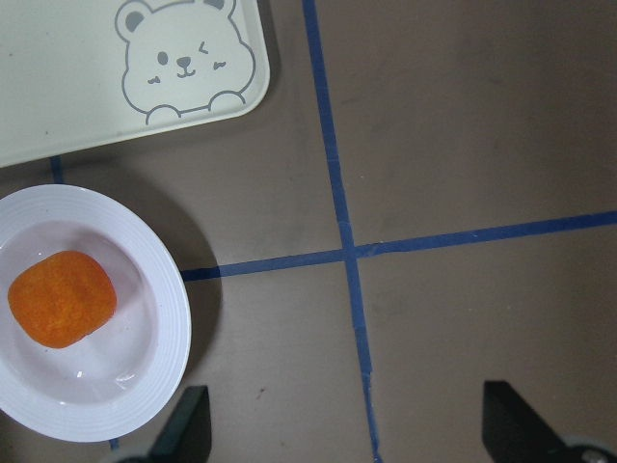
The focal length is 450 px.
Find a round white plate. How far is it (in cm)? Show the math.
Pixel: (93, 390)
Opposite edges: (95, 193), (95, 441)
Apparent span = 441 − 193 = 248 px
True span ≈ 22.0 cm
Depth = focal length × true span ÷ apparent span = 450 × 22.0 ÷ 248 = 39.9 cm
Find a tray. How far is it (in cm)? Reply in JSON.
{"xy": [97, 72], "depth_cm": 37.7}
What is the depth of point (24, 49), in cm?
38.3
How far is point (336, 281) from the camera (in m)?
0.373
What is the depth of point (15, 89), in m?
0.389
